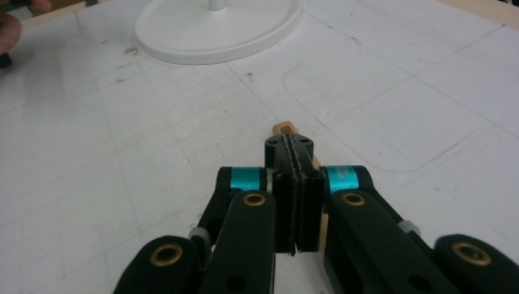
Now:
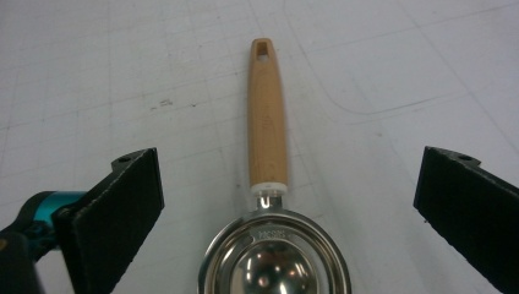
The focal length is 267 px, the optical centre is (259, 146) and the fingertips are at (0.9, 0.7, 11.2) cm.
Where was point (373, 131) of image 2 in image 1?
[429, 187]
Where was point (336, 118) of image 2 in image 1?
[386, 183]
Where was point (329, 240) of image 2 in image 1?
out of view
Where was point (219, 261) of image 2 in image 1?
out of view
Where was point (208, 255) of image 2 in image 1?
out of view
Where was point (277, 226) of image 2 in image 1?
out of view
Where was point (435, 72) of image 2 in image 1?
[451, 113]
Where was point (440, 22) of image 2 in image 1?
[429, 67]
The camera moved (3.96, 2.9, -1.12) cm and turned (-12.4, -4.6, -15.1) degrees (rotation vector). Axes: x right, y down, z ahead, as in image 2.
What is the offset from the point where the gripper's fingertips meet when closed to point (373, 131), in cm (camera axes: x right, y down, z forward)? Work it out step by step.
Same point in image 1: (429, 187)
Lens distortion: small
Corrected for the turn = (429, 187) rotated by (12.4, 4.6, 15.1) degrees = (445, 177)
Parallax in x = 445 - 373 = 72 px
Pixels from centre = 445 - 259 = 186 px
Depth = (focal length · move right - pixels from centre · move ahead) / parallax = (267 · 3.96 - 186 · (-1.12)) / 72 = (1057.32 - (-208.32)) / 72 = 1265.64 / 72 = 17.6 cm
Right of the camera = (x - centre x) · depth / focal length = (373 - 259) · 17.6 / 267 = 7.5 cm
Down from the camera = (y - centre y) · depth / focal length = (131 - 146) · 17.6 / 267 = -1.0 cm
Offset = (right, down, depth) - fingertips = (7.5, -1.0, 17.6) - (0.9, 0.7, 11.2) = (6.6, -1.7, 6.4) cm
Between the fingers? no
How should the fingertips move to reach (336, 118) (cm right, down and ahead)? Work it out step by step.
Same point in image 1: (386, 183)
Lens distortion: small
Corrected for the turn = (386, 183) rotated by (12.4, 4.6, 15.1) degrees = (403, 161)
Parallax in x = 403 - 336 = 67 px
Pixels from centre = 403 - 259 = 144 px
Depth = (focal length · move right - pixels from centre · move ahead) / parallax = (267 · 3.96 - 144 · (-1.12)) / 67 = (1057.32 - (-161.28)) / 67 = 1218.6 / 67 = 18.2 cm
Right of the camera = (x - centre x) · depth / focal length = (336 - 259) · 18.2 / 267 = 5.2 cm
Down from the camera = (y - centre y) · depth / focal length = (118 - 146) · 18.2 / 267 = -1.9 cm
Offset = (right, down, depth) - fingertips = (5.2, -1.9, 18.2) - (0.9, 0.7, 11.2) = (4.3, -2.6, 7.0) cm
Between the fingers? no
